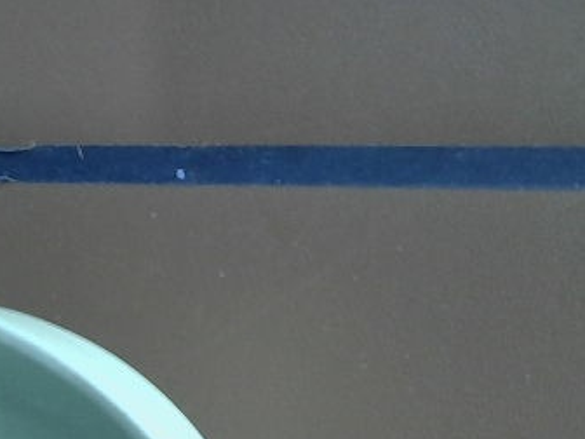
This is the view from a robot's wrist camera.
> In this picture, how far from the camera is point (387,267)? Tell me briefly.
I'd estimate 7.7 inches.
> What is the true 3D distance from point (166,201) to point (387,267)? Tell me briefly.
roughly 2.2 inches
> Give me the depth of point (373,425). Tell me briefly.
7.7 inches, roughly.
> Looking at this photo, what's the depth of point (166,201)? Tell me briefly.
Its depth is about 7.9 inches.
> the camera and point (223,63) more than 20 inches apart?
No.
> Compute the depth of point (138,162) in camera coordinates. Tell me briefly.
The depth is 8.0 inches.
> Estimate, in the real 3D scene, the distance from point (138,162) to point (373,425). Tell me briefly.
Best guess: 3.4 inches.
